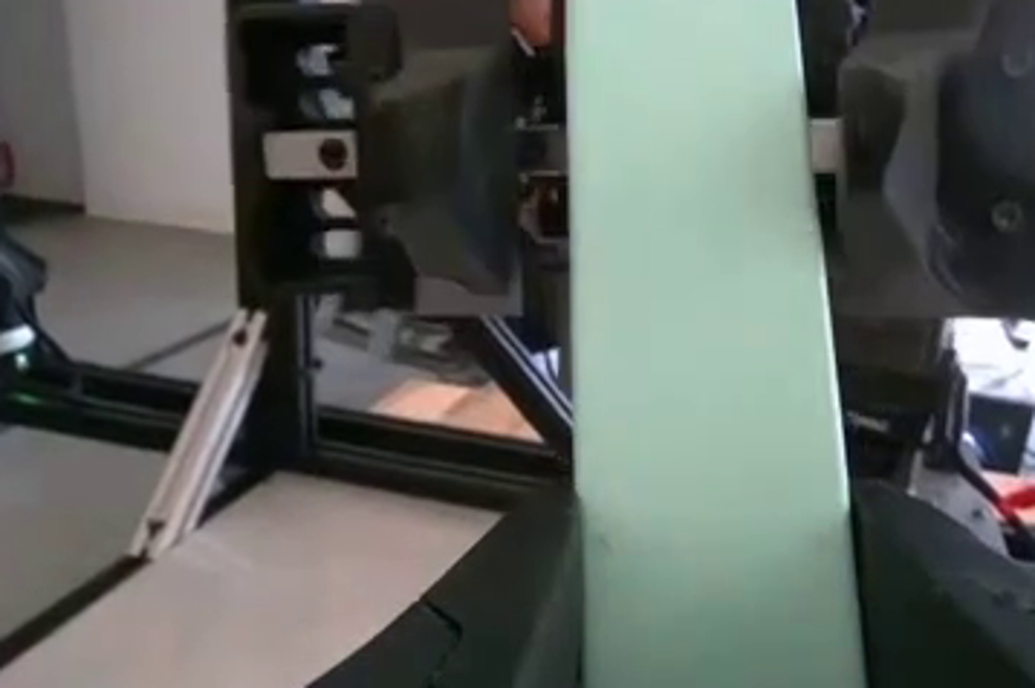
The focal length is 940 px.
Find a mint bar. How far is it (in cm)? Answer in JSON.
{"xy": [703, 336], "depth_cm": 10.7}
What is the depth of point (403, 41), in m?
0.149
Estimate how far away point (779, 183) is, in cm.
11.2
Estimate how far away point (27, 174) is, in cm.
418.8
